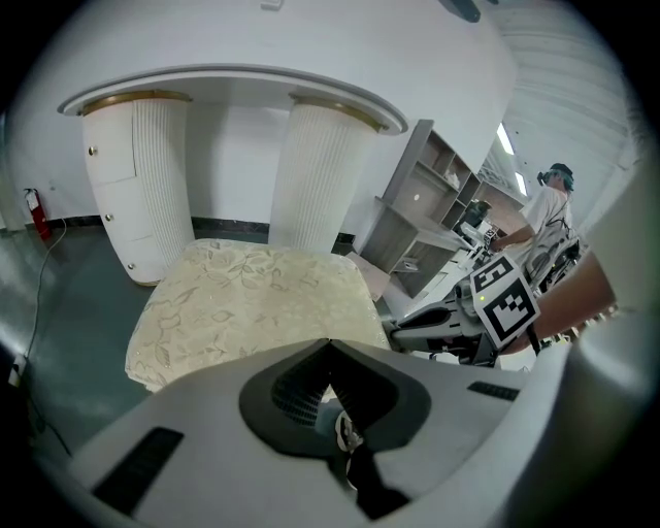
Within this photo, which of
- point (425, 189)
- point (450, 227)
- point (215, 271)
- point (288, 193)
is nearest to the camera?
point (215, 271)

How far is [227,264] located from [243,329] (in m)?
0.11

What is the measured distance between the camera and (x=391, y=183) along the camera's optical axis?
985mm

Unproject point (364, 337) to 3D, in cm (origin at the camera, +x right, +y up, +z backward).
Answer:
(4.7, -9.9, -19.3)

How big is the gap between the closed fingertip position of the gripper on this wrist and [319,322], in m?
0.09

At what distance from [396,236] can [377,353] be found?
100.5 centimetres

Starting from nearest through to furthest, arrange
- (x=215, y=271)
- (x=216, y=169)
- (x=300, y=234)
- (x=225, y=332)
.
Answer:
(x=225, y=332) → (x=215, y=271) → (x=300, y=234) → (x=216, y=169)

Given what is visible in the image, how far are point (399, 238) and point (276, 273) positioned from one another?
90.6 centimetres

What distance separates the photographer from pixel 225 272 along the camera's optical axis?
20.2 cm

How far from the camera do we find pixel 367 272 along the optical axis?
3.126 feet

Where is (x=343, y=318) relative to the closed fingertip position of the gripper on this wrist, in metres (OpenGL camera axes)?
(0.013, -0.022, -0.098)

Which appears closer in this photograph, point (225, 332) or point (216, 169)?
point (225, 332)

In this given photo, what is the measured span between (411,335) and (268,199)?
971 millimetres

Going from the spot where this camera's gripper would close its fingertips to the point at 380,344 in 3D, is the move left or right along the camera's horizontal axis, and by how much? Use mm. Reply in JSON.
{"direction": "right", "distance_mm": 62}

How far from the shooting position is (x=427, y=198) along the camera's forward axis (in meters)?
1.17

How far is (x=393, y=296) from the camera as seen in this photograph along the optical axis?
1424 millimetres

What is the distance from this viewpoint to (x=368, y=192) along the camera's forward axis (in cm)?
101.4

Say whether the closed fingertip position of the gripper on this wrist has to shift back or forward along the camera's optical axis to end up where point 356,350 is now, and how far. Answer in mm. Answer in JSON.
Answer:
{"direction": "back", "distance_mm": 20}

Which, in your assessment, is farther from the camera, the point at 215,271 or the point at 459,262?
the point at 459,262

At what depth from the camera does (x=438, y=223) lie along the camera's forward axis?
1.25 m

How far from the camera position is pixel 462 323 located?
0.15 m

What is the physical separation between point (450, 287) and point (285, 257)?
2266 mm

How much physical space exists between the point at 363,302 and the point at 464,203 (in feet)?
5.53

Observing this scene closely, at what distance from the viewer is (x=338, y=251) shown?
1.16 meters

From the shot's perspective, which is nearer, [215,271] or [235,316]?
[235,316]

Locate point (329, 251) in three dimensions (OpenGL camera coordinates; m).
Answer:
(0.003, 0.052, -0.652)

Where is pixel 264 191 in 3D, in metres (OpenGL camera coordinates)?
(-0.380, 0.427, -0.836)
